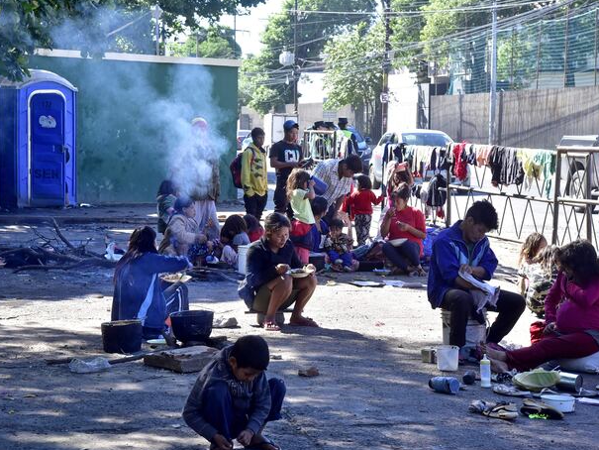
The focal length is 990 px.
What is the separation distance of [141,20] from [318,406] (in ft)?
109

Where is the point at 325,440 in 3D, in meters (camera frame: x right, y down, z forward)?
(0.14, 1.21, 5.55)

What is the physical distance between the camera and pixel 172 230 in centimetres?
1137

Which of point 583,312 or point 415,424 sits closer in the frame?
point 415,424

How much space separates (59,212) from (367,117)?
129ft

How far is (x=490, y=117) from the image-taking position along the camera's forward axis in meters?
39.6

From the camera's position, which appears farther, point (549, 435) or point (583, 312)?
point (583, 312)

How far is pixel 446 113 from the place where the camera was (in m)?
46.4

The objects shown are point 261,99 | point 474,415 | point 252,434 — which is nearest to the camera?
point 252,434

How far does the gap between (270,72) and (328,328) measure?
6386cm

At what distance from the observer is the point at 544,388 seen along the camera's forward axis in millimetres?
6885

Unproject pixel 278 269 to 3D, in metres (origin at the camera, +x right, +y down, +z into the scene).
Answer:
(-0.18, 0.38, 8.60)

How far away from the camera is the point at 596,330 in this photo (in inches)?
289

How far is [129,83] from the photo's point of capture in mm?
21255

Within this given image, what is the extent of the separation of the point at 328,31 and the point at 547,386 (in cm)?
7021

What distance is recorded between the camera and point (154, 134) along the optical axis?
854 inches

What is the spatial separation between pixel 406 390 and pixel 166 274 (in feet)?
10.2

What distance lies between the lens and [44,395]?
6.30m

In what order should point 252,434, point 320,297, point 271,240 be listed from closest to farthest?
point 252,434
point 271,240
point 320,297

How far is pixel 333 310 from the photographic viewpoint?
10.0 m

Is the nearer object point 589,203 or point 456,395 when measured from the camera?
point 456,395

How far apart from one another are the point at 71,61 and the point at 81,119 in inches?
48.0

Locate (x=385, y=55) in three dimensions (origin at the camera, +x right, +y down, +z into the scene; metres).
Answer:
(3.88, -7.65, 44.73)
